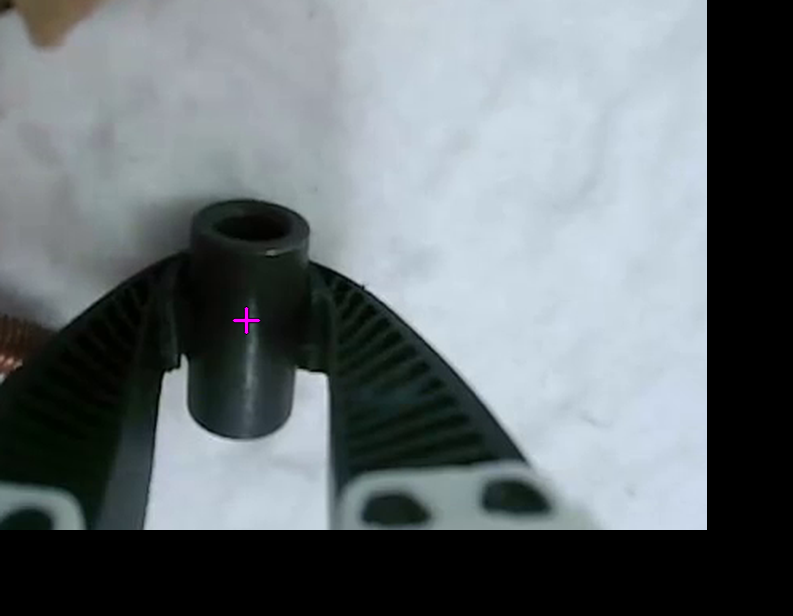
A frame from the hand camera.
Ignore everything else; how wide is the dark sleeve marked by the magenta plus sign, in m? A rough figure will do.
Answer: around 0.02 metres
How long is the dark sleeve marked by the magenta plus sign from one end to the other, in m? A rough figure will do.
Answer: around 0.04 metres
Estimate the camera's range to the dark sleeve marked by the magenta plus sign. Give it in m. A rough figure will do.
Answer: around 0.11 metres
